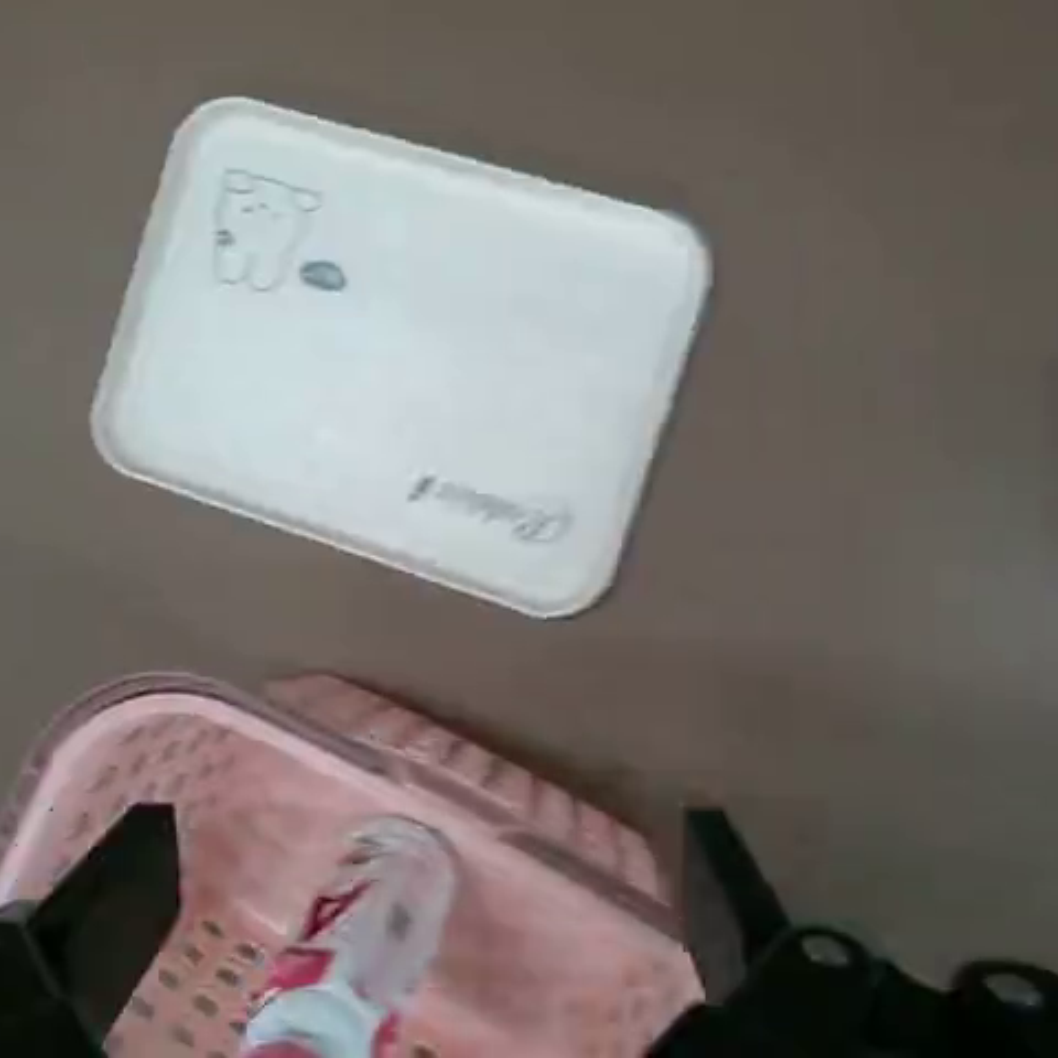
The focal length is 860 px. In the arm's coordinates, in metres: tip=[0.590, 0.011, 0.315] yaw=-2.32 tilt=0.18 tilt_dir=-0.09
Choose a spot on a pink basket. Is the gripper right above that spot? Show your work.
Pink basket: pixel (560, 959)
Spot straight below the gripper: (538, 639)
Gap right in the picture ≈ 0.012 m
Gap up in the picture ≈ -0.173 m
Picture right, in the arm's axes = (cos(yaw), sin(yaw)) = (cos(-2.32), sin(-2.32)) = (-0.681, -0.732)
Picture up, in the arm's axes = (-sin(yaw), cos(yaw)) = (0.732, -0.681)
Move = gap right × picture right + gap up × picture up = 0.012 × (-0.681, -0.732) + (-0.173) × (0.732, -0.681) = (-0.135, 0.109) m
Goal = tip + move = (0.590, 0.011) + (-0.135, 0.109) = (0.455, 0.120) m
Length of the move = √((-0.135)² + 0.109²) = 0.174 m
Lined up (within 0.02 m)? 0.174 ≥ 0.02, so no
